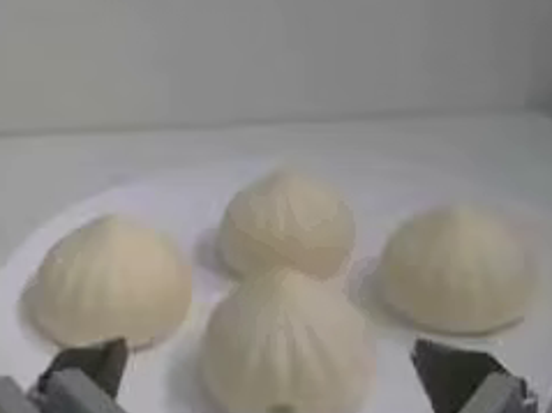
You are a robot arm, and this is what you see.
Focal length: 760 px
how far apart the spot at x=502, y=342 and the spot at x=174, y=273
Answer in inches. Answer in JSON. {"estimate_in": 6.7}
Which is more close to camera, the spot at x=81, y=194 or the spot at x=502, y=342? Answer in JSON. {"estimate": "spot at x=502, y=342"}
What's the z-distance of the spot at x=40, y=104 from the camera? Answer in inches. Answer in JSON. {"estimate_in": 25.4}
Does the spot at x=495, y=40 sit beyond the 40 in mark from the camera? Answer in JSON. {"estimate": false}
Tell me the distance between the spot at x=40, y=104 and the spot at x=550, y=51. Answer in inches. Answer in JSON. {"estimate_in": 17.4}
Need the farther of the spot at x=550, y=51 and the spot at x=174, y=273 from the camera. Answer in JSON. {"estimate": "spot at x=550, y=51"}
